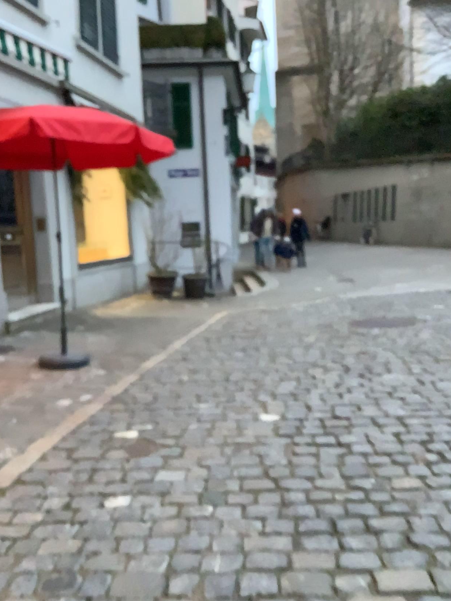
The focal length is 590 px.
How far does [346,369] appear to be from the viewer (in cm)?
466

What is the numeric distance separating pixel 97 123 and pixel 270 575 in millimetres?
3419

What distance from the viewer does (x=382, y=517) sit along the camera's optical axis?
241 centimetres

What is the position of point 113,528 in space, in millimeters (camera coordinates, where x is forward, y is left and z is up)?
(2445, 465, -951)

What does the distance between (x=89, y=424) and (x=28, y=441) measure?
39 cm

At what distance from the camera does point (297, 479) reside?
9.21ft

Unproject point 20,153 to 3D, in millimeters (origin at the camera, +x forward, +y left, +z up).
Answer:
(4149, 1459, 1049)

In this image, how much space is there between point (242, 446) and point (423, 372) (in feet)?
6.21

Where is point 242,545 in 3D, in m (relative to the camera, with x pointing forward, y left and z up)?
(2.27, -0.07, -0.94)

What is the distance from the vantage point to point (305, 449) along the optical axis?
316 centimetres

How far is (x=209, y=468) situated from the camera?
2.98 m

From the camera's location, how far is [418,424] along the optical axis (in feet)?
11.2

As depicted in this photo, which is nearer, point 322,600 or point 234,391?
point 322,600

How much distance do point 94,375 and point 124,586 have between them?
2.78m

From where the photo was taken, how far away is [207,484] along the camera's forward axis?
9.19 feet

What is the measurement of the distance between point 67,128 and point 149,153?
2.17 ft

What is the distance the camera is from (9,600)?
6.65 ft

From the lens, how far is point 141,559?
2.22 metres

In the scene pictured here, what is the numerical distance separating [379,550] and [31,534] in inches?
55.0
